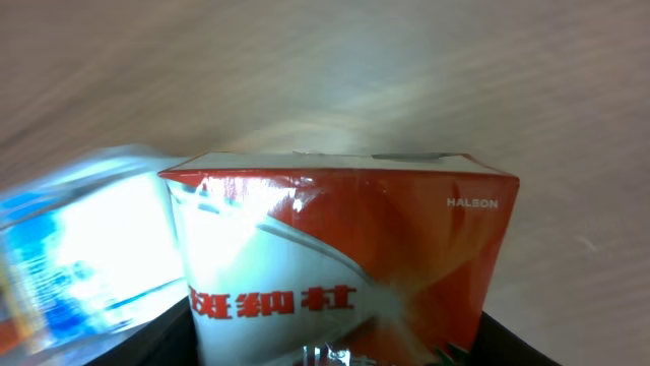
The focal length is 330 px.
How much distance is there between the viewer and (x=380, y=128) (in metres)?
0.246

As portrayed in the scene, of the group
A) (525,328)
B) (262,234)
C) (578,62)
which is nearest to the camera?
(262,234)

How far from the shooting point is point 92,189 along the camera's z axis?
270 millimetres

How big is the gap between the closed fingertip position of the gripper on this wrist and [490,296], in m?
0.208

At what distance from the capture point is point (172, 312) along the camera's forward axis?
7.3cm

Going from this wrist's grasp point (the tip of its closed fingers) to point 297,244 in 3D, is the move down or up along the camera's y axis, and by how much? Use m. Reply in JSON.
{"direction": "up", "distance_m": 0.024}

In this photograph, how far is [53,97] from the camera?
0.939 ft

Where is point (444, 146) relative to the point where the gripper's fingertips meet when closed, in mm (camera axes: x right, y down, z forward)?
(89, -60, 145)

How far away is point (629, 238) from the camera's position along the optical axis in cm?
22.8

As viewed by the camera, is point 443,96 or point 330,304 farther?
point 443,96

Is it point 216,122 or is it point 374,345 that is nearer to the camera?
point 374,345

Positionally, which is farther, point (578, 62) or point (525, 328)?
point (525, 328)

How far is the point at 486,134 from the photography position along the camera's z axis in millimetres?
234

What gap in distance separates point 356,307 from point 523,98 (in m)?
0.228

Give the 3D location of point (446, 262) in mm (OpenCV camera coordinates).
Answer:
(23, 15, 60)

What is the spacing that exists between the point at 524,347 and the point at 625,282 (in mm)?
252

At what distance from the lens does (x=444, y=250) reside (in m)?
0.060

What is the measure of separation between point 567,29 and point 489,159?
97mm

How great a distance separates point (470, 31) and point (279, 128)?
153 mm

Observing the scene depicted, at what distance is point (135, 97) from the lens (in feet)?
0.898

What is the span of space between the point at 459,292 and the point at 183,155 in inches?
10.19

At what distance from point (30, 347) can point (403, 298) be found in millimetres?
399

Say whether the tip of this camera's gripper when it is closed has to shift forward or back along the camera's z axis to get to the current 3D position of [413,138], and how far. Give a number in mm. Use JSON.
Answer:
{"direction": "forward", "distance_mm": 148}

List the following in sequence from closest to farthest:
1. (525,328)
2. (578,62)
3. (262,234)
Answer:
(262,234) < (578,62) < (525,328)

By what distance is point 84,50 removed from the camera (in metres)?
0.275

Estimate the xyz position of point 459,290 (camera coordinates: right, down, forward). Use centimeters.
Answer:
(2.6, 2.0, 6.1)

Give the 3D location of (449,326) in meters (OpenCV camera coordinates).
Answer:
(0.024, 0.028, 0.063)
